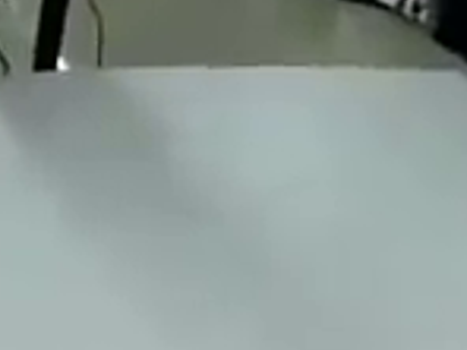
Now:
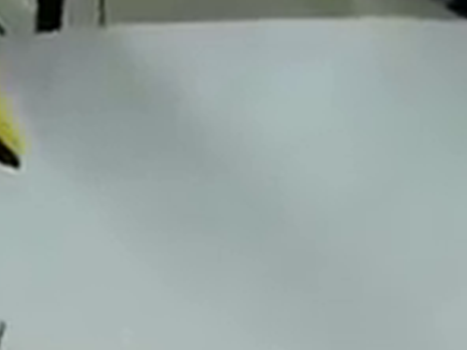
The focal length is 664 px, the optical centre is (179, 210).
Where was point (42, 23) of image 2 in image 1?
[41, 60]
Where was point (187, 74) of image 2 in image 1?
[182, 123]
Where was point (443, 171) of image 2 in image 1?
[415, 232]
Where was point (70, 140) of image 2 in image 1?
[68, 178]
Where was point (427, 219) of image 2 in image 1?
[397, 280]
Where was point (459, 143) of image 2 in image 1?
[431, 202]
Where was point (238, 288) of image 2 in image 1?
[226, 343]
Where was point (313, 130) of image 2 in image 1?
[298, 187]
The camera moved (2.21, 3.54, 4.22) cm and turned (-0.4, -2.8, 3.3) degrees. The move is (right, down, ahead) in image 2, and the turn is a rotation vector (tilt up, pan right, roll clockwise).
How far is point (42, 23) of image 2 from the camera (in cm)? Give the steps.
Same point in image 1: (41, 60)
Lens distortion: too large to triangulate
Depth ≈ 81.5 cm
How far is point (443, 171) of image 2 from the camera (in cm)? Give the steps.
Same point in image 1: (415, 232)
Lens distortion: too large to triangulate
Depth ≈ 53.7 cm
